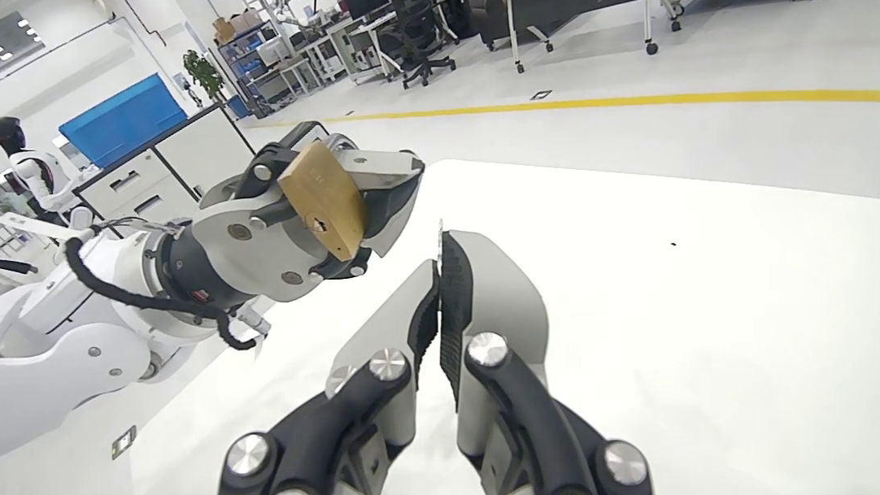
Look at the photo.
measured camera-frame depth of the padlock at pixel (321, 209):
16 centimeters
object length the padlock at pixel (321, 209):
5 centimeters
